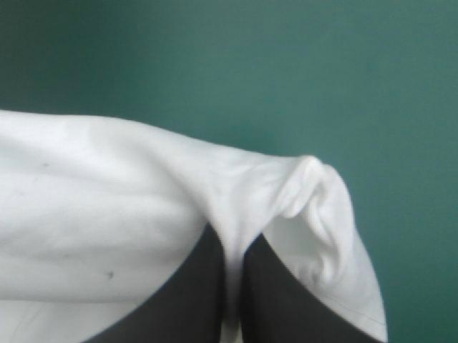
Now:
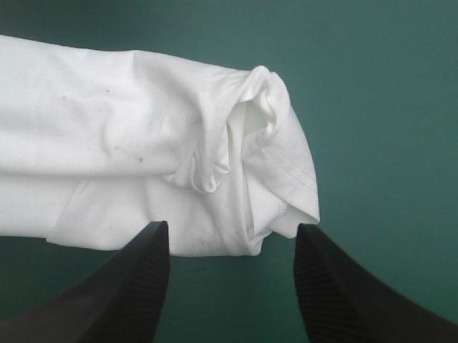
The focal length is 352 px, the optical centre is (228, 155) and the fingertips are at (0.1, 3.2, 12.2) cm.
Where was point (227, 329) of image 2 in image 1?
out of view
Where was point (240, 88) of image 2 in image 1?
[281, 196]
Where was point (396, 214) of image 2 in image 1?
out of view
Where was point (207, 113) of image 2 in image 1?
[226, 233]
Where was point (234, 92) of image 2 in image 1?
[270, 201]
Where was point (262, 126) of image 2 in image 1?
[308, 252]
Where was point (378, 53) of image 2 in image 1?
out of view
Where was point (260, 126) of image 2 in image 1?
[302, 249]
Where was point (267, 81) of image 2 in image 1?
[321, 184]
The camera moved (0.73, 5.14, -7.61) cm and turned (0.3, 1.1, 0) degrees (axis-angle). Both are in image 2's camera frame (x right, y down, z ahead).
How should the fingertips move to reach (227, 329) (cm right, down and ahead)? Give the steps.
Same point in image 1: out of view, so can't triangulate
Estimated depth ≈ 25.9 cm
Right of the camera = (x − centre x) × depth / focal length = (227 − 228) × 25.9 / 352 = -0.1 cm
Down from the camera = (y − centre y) × depth / focal length = (329 − 155) × 25.9 / 352 = 12.8 cm
From the fingertips = (right, down, depth) − fingertips = (-0.1, 12.8, 25.9) − (0.1, 3.2, 12.2) = (-0.2, 9.6, 13.7) cm
Between the fingers? no
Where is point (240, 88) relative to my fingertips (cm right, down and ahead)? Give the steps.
Same point in image 1: (281, 196)
Lens distortion: small
With the camera's turn undone = (281, 196) rotated by (-0.3, -1.1, 0) degrees = (274, 198)
Shift in y = 198 − 88 = 110 px
Pixels from centre = 198 − 155 = 43 px
Depth = (focal length × move down − pixels from centre × move ahead) / shift = (352 × 5.14 − 43 × (-7.61)) / 110 = (1809.28 − (-327.23)) / 110 = 2136.51 / 110 = 19.4 cm
Right of the camera = (x − centre x) × depth / focal length = (240 − 228) × 19.4 / 352 = 0.7 cm
Down from the camera = (y − centre y) × depth / focal length = (88 − 155) × 19.4 / 352 = -3.7 cm
From the fingertips = (right, down, depth) − fingertips = (0.7, -3.7, 19.4) − (0.1, 3.2, 12.2) = (0.6, -6.9, 7.2) cm
Between the fingers? no
